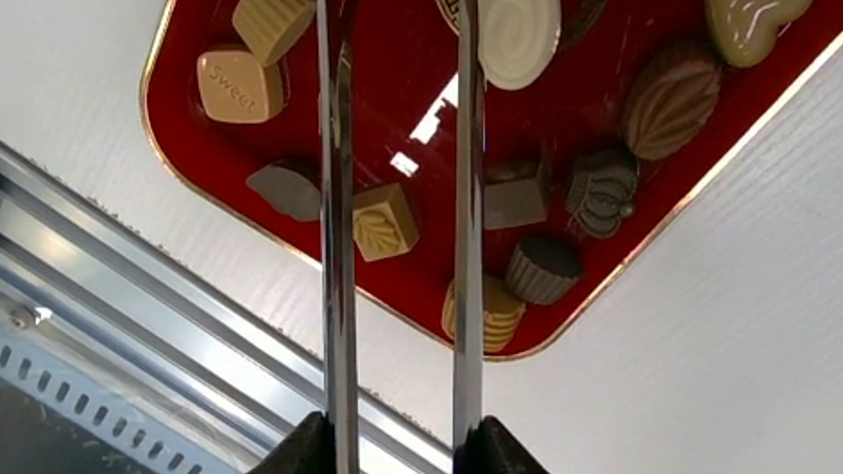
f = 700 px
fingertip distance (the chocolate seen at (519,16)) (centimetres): 12.6
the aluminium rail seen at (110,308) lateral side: left
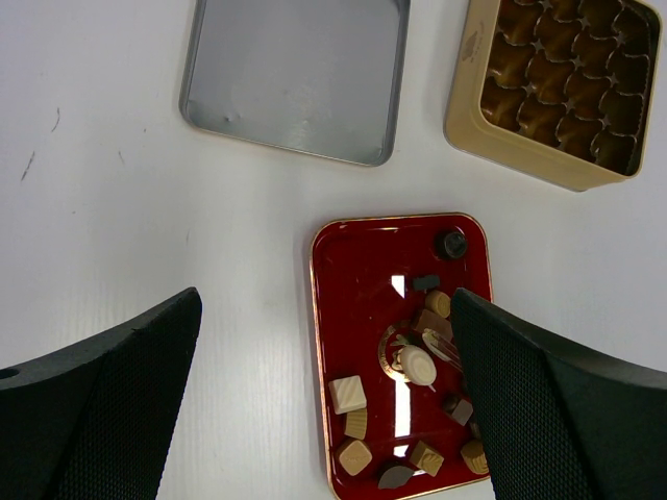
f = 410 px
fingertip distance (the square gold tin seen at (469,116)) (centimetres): 27.2
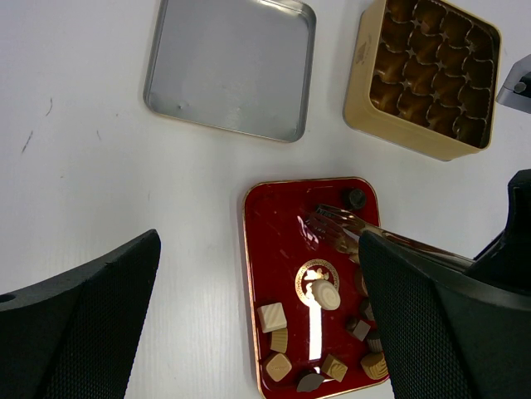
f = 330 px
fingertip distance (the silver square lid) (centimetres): 29.8
